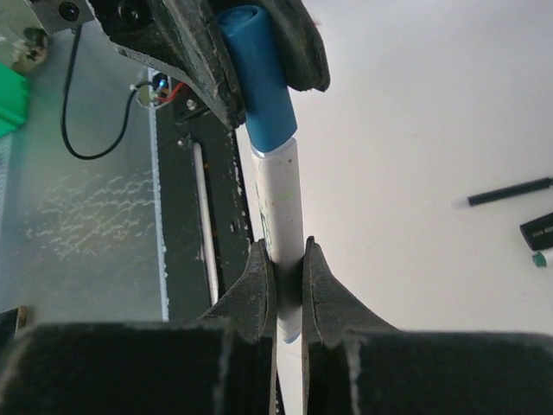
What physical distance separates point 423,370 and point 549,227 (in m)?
0.326

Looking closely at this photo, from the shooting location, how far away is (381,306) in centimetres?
33.7

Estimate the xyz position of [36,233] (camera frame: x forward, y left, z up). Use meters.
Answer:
(0.603, 0.378, -0.040)

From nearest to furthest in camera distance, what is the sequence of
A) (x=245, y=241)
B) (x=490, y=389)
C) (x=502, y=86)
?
(x=490, y=389) → (x=502, y=86) → (x=245, y=241)

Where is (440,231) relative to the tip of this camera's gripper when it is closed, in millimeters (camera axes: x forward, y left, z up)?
(184, -144, -5)

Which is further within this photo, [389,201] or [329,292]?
[389,201]

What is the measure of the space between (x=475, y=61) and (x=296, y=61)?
14.49 inches

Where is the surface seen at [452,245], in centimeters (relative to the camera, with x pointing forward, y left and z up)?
(32.5, -15.8, -3.4)

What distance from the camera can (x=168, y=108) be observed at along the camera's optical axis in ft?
1.798

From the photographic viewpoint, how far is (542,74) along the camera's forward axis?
1.089 ft

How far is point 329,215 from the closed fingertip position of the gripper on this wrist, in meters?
0.244

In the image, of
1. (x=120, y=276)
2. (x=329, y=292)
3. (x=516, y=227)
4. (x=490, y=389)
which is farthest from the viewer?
(x=120, y=276)

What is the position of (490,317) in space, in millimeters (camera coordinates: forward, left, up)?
(295, -176, -90)

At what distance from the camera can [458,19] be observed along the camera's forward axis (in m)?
0.387

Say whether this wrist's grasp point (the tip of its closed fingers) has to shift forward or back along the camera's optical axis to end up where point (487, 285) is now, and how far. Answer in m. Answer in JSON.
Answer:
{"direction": "forward", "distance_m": 0.153}

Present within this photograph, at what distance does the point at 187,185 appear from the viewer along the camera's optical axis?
48.7 cm

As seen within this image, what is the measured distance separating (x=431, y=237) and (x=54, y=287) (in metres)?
0.511

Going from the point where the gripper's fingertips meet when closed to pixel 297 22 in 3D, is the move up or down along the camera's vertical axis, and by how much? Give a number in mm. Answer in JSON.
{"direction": "up", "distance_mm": 54}

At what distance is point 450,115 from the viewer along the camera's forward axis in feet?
1.182

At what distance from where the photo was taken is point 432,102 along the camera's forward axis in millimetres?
373

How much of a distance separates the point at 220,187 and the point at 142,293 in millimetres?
163

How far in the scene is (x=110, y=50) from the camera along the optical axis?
669 mm

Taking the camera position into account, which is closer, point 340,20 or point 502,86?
point 502,86

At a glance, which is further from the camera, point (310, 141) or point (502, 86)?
point (310, 141)

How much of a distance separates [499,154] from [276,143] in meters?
0.315

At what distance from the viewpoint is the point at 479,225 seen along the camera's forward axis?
12.56 inches

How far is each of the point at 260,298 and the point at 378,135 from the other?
33.5cm
